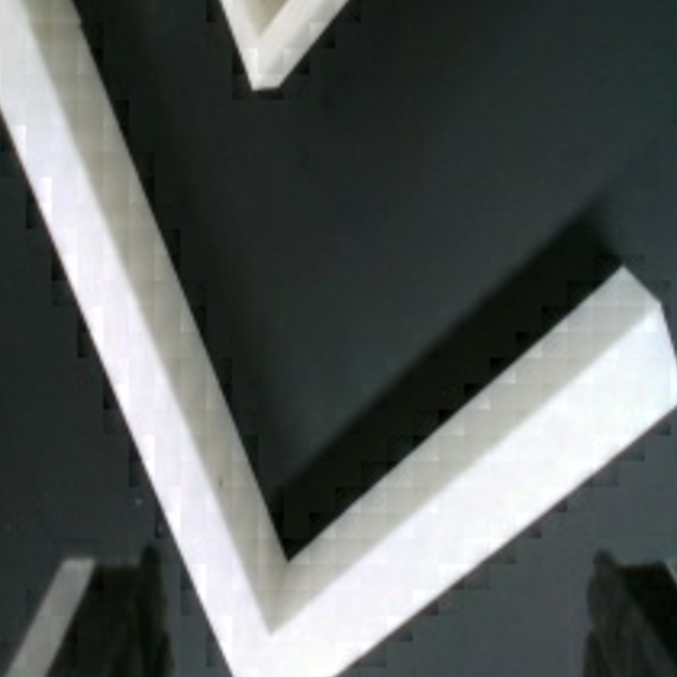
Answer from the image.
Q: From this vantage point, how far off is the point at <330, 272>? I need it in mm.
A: It's roughly 200 mm from the lens.
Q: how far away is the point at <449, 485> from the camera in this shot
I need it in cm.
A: It's 18 cm away.
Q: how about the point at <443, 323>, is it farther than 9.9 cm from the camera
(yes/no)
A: Yes.
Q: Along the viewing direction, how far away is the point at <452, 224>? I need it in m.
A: The camera is 0.19 m from the point at <452, 224>.
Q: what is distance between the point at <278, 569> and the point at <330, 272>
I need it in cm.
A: 7 cm
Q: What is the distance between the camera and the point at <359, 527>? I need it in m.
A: 0.20 m or so.
